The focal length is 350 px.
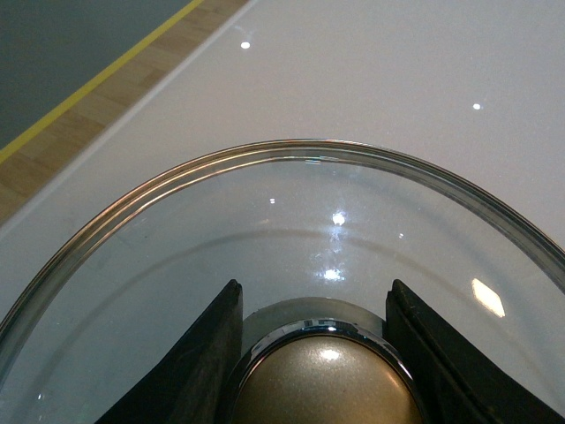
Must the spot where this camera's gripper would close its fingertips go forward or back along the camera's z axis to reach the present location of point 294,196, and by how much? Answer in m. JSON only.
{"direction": "forward", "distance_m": 0.084}

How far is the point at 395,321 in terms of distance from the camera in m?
0.089

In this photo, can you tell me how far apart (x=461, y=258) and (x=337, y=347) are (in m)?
0.124

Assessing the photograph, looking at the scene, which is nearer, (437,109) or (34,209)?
(34,209)

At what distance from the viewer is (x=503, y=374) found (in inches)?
2.60

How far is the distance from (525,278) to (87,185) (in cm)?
24.6

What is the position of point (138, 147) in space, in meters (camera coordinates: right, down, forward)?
(-0.094, -0.045, 0.230)

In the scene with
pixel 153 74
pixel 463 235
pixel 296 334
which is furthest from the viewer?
pixel 153 74

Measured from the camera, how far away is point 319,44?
291 mm

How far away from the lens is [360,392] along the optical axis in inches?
2.84

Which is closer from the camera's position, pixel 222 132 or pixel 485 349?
pixel 485 349

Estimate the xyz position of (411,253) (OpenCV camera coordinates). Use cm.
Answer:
(6.4, 1.8, 17.2)

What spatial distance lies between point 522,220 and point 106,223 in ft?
0.562

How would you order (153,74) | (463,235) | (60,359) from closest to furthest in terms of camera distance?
1. (60,359)
2. (463,235)
3. (153,74)

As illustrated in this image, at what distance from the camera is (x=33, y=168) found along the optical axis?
120.2 centimetres

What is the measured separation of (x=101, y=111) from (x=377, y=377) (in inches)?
61.06

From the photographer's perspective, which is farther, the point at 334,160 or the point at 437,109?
the point at 437,109

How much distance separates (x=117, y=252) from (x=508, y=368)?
183 mm

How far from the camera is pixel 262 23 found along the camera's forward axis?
313mm

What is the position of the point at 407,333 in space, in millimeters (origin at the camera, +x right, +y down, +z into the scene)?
(29, 27, 81)

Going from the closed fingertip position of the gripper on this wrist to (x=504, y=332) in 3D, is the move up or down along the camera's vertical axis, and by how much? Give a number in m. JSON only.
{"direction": "down", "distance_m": 0.030}

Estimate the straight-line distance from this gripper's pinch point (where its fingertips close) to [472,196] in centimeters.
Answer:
9.3

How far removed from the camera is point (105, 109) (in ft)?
4.514

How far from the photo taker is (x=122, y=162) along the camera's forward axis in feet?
0.734

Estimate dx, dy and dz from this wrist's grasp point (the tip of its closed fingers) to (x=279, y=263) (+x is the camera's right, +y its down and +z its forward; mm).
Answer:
(-10, 2, 73)

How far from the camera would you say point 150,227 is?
6.85 inches

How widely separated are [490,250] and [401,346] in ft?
0.397
